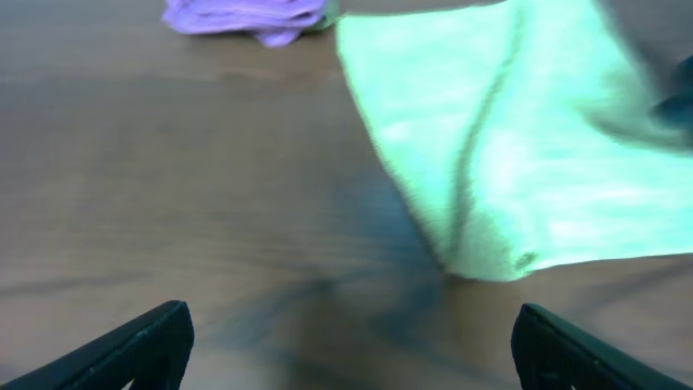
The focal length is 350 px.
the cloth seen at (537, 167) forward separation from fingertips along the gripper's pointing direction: 180 mm.
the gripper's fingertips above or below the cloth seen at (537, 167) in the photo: Below.
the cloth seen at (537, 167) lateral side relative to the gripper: Right.
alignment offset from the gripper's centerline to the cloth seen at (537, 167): 145 mm right / 27 mm down.
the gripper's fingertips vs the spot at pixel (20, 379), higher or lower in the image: Higher.
